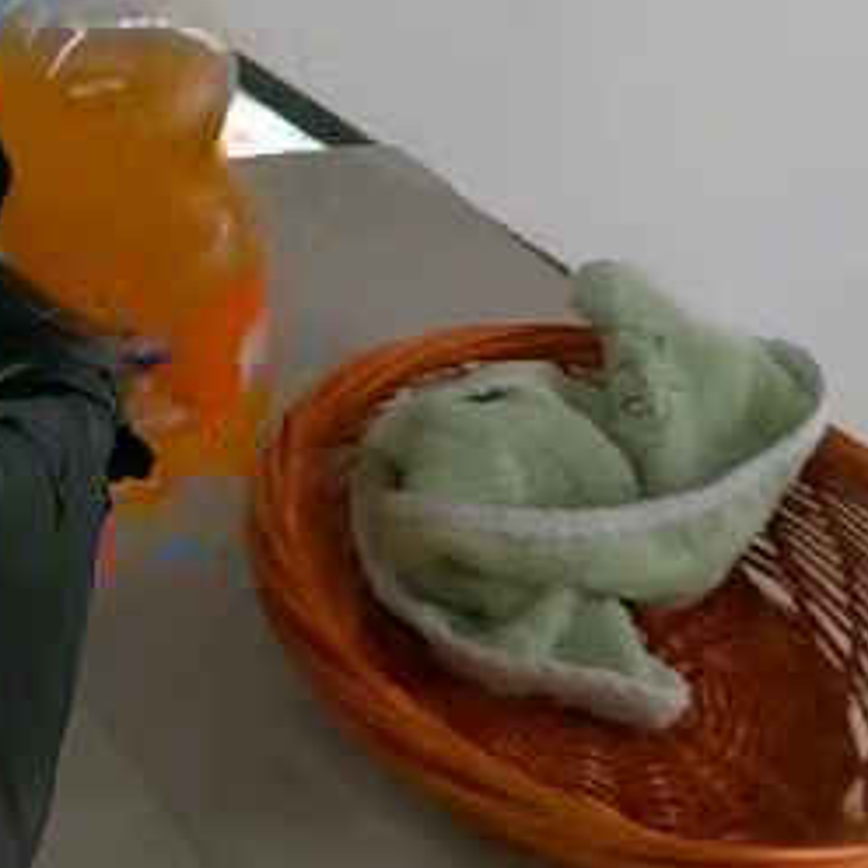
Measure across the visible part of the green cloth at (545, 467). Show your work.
True size ≈ 12.9 cm
Edges: (405, 396), (729, 562)
Apparent size = √((729 − 405)² + (562 − 396)²) = 364 px
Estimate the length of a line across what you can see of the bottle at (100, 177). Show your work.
True size ≈ 4.8 cm
Edges: (8, 192), (225, 158)
Apparent size = √((225 − 8)² + (192 − 158)²) = 220 px
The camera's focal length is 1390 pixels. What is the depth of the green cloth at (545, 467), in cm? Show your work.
Distance from the camera = focal length × true size / apparent size = 1390 × 12.9 / 364 = 49.3 cm
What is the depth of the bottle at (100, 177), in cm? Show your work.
Distance from the camera = focal length × true size / apparent size = 1390 × 4.8 / 220 = 30.3 cm
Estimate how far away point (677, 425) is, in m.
0.507
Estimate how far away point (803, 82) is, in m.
0.781
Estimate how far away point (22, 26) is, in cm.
29.2
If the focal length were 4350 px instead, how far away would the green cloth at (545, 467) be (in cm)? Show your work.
Distance from the camera = focal length × true size / apparent size = 4350 × 12.9 / 364 = 154.2 cm
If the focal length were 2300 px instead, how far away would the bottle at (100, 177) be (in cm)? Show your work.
Distance from the camera = focal length × true size / apparent size = 2300 × 4.8 / 220 = 50.2 cm
